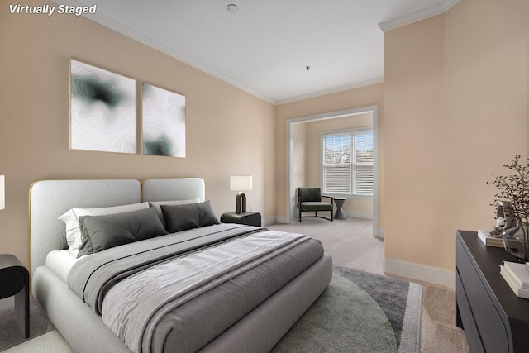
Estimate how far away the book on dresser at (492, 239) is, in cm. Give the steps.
Edges: (477, 235), (503, 244)
Actual size ≈ 17.7 cm
Apparent size = √((503 − 477)² + (244 − 235)²) = 28 px
Focal length ≈ 240 px
Depth = focal length × actual size / apparent size = 240 × 17.7 / 28 = 151.7 cm
